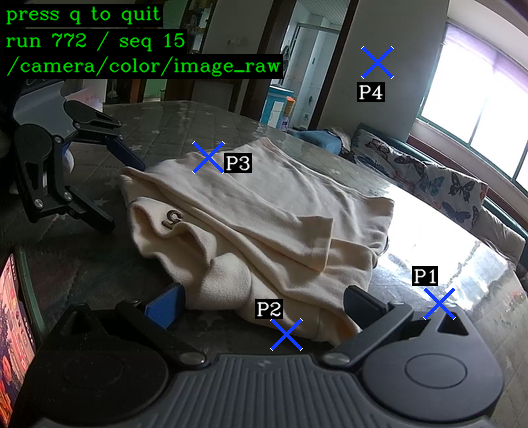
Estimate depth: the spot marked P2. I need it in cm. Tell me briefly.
Its depth is about 15.3 cm.
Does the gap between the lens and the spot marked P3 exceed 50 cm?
Nope.
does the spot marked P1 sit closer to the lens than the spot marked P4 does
Yep.
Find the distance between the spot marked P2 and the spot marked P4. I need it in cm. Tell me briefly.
Around 219.2 cm.
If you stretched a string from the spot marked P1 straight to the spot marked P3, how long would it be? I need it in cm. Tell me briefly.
Around 34.7 cm.
